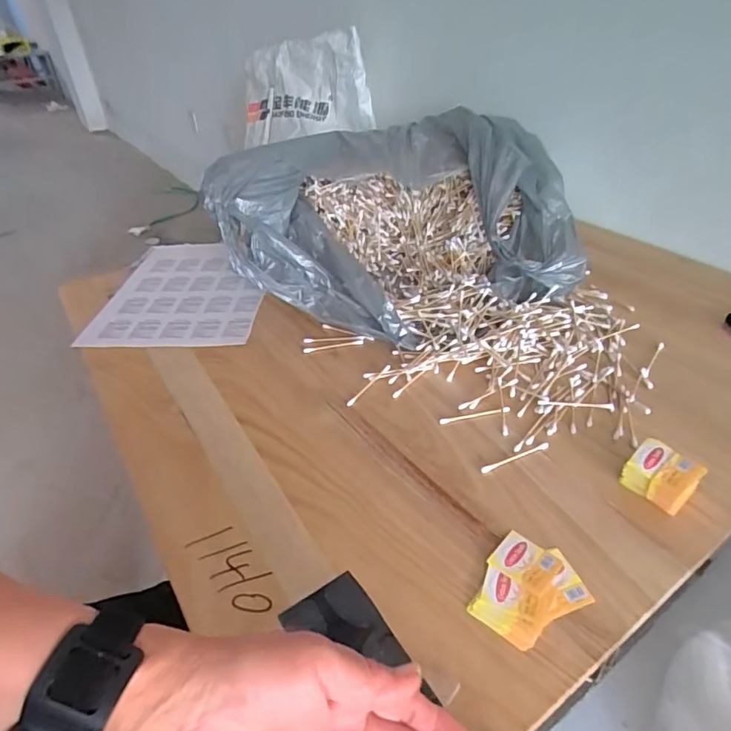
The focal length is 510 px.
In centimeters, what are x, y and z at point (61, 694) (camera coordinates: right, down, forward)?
(-12.7, 13.8, 21.2)

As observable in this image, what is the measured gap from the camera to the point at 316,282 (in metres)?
0.625

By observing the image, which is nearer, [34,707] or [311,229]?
[34,707]

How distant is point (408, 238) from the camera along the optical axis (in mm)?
753

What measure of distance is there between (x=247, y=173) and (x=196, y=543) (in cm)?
43.8

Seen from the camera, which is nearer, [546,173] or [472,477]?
[472,477]

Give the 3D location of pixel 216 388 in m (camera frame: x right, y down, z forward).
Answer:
(-0.163, 0.025, 0.550)

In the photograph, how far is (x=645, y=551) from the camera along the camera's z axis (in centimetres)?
38.1

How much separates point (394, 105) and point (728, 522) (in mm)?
1103

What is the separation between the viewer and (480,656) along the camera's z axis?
0.326 metres

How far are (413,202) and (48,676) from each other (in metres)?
0.690

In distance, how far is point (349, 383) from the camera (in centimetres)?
53.7

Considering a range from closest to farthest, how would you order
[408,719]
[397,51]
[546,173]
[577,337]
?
[408,719] < [577,337] < [546,173] < [397,51]

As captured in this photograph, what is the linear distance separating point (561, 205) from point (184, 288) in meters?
0.523

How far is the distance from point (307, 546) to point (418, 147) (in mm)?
608

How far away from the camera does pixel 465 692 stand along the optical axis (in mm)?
312

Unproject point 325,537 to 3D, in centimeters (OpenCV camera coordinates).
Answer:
(-3.1, 13.6, 40.1)

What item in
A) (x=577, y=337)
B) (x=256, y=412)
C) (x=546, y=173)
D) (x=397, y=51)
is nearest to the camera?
(x=256, y=412)

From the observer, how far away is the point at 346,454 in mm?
464

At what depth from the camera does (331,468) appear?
0.452 m

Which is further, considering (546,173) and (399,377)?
(546,173)

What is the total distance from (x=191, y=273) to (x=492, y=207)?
44.3 cm

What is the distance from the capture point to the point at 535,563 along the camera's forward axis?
1.214ft
